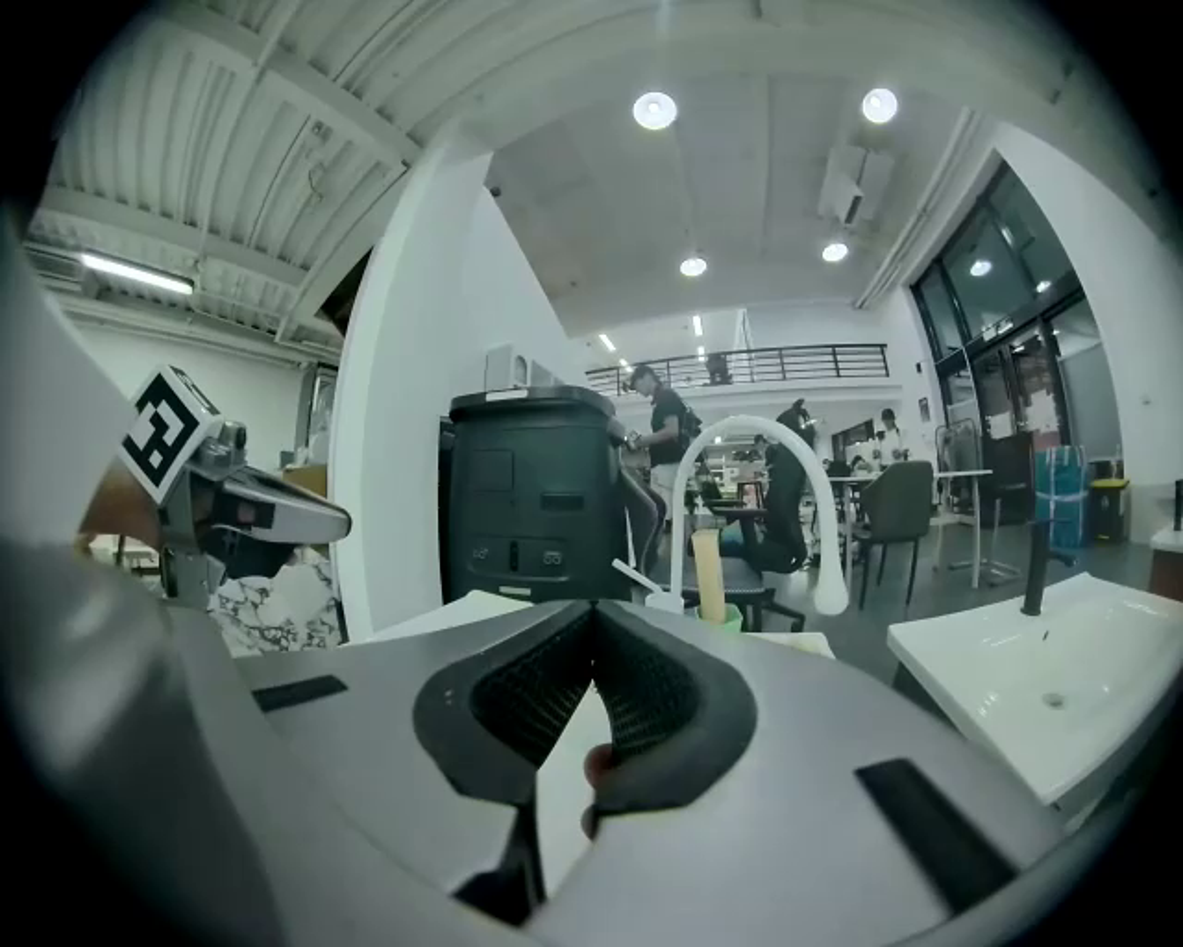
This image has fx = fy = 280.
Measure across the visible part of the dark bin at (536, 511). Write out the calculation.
True span ≈ 52.8 cm
Edge pixels: (451, 493), (618, 493)
Span in the image = 618 - 451 = 167 px
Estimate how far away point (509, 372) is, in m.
2.155
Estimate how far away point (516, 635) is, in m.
0.072
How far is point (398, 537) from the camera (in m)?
0.660
